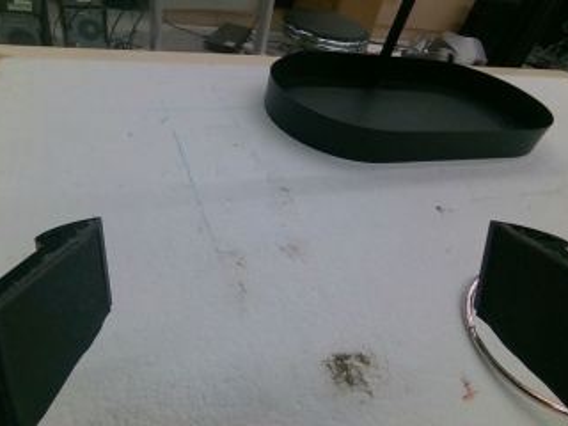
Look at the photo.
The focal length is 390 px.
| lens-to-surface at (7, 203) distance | 0.20 meters |
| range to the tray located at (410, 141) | 0.31 meters |
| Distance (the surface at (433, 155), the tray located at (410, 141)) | 0.03 meters |
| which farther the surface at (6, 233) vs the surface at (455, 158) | The surface at (455, 158) |
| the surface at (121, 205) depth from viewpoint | 0.22 meters |
